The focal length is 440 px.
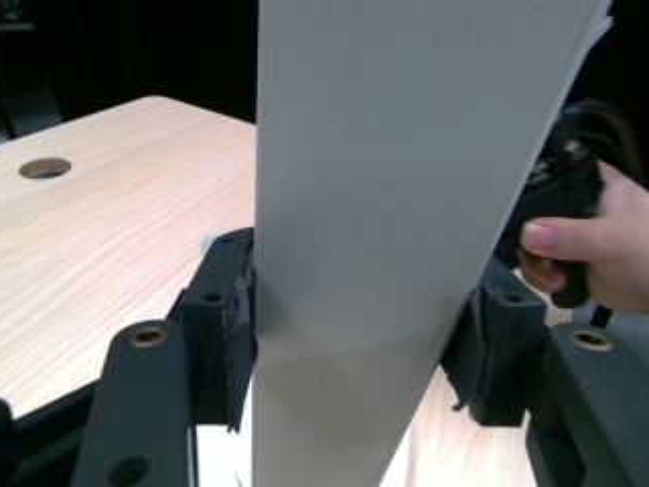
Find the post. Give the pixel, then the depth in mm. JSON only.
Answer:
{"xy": [384, 203], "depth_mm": 72}

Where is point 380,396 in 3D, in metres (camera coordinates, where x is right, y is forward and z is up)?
(0.012, 0.100, -0.035)

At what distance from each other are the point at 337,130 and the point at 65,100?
1.667 m

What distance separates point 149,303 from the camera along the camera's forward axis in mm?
318

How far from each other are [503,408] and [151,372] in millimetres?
63

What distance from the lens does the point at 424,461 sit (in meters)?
0.250

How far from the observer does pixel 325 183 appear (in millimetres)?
72

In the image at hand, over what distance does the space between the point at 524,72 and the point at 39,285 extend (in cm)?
35.5

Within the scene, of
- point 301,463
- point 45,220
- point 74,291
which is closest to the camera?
point 301,463

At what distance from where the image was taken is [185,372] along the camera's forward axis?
0.062m

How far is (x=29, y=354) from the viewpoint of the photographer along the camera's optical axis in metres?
0.269

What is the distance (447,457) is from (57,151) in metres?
0.492

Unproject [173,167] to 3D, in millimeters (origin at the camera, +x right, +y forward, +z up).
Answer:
(-169, 485, 85)

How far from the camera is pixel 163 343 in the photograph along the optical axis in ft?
0.222

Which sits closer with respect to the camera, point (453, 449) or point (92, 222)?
point (453, 449)

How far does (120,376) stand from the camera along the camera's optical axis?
60 mm

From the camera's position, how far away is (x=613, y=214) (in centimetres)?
24.9

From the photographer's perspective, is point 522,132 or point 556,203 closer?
point 522,132
